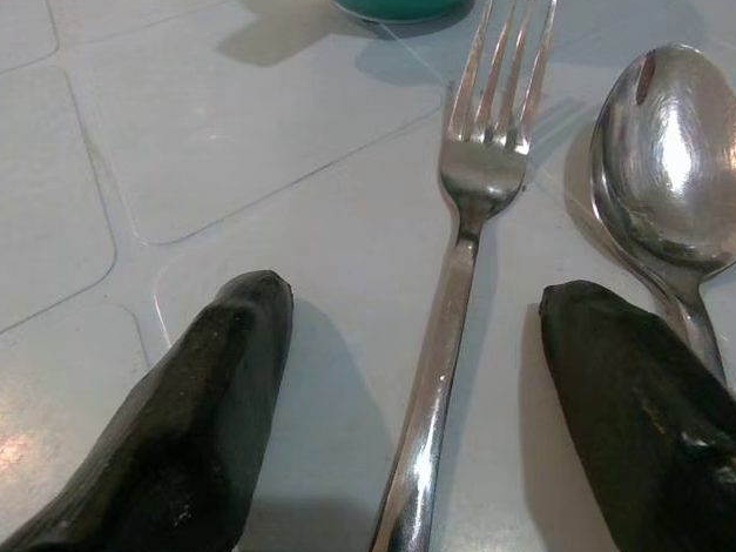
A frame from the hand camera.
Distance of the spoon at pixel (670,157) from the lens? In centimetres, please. 11.7 centimeters
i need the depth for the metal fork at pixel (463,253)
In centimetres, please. 11.6 centimeters
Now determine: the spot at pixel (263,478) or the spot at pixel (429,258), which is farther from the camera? the spot at pixel (429,258)
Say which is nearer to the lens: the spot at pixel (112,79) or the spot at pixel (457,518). the spot at pixel (457,518)
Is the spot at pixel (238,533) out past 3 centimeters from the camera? yep
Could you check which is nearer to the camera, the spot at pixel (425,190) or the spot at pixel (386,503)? the spot at pixel (386,503)
